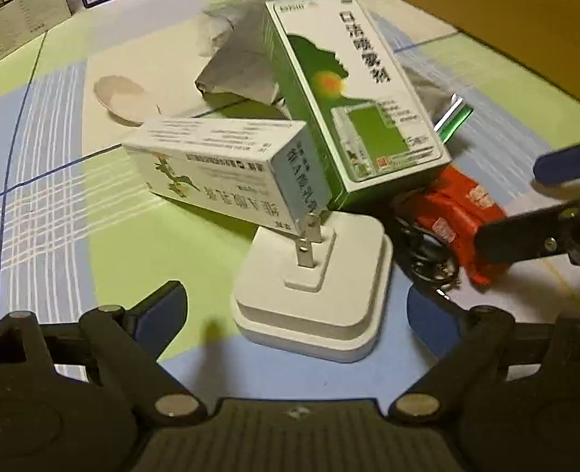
Is the distance from the camera to the surface at (390,370) greater than the distance to the surface at (128,298)? -> No.
Is the distance from the camera to the surface at (213,206) greater than the distance to the surface at (471,455)? -> Yes.
Is the distance from the camera to the surface at (142,142) greater than the distance to the surface at (354,333)? -> Yes.
Depth to the surface at (343,41), please. -> 18.8cm.
